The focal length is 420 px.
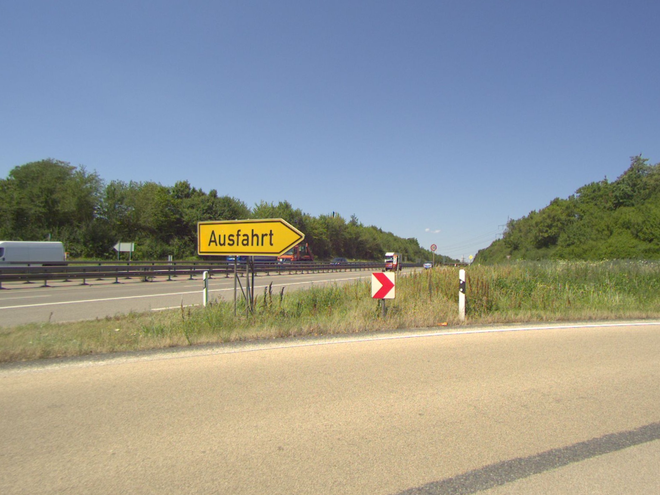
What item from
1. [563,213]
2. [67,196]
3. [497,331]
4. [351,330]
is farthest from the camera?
[563,213]

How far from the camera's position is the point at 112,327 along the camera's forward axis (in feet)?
27.8

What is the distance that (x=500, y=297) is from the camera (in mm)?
12064

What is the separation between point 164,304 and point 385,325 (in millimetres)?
6821

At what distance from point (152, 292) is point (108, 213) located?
56761mm

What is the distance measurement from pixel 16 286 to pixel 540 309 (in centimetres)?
2061

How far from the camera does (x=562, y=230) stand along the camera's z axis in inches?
2984

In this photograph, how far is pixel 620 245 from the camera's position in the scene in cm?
6275

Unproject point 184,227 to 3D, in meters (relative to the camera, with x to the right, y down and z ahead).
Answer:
(-25.09, -3.26, 71.84)

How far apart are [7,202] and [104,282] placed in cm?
4553

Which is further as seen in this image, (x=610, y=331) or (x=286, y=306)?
(x=286, y=306)

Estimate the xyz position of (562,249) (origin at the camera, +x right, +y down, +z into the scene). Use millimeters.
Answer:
(38913, 358, 73032)

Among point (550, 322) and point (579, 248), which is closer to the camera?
point (550, 322)

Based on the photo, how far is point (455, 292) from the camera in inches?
400

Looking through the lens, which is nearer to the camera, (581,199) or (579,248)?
(579,248)

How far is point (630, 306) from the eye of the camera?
11.2m

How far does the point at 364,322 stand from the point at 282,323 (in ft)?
5.27

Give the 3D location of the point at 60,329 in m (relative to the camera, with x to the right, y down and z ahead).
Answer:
(-4.99, 1.45, 7.61)

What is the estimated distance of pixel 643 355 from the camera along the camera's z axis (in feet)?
19.7

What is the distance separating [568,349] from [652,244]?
216 feet

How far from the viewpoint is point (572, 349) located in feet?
20.5

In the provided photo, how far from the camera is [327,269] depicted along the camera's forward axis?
50381 mm

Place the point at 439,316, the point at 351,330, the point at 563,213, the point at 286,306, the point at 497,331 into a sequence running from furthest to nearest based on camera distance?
the point at 563,213, the point at 286,306, the point at 439,316, the point at 497,331, the point at 351,330
